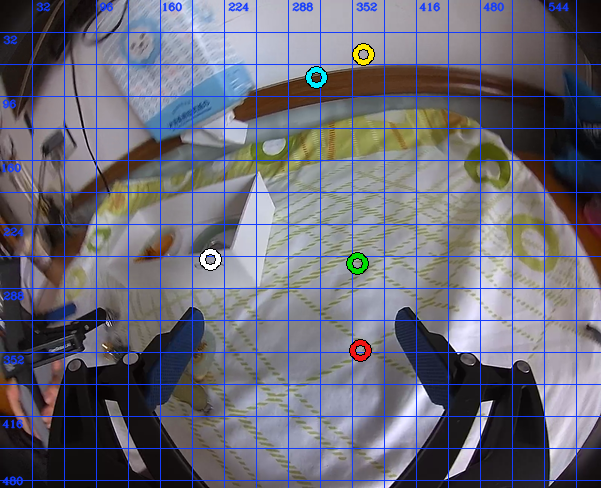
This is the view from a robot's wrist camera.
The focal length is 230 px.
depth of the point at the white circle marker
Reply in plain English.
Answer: Estimated at 154 mm.
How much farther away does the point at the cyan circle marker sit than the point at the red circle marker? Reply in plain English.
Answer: It's 116 mm deeper.
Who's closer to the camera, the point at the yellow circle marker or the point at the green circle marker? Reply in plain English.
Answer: The nearer one is the point at the green circle marker.
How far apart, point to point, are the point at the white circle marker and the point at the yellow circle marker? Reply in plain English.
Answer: I get 316 mm.
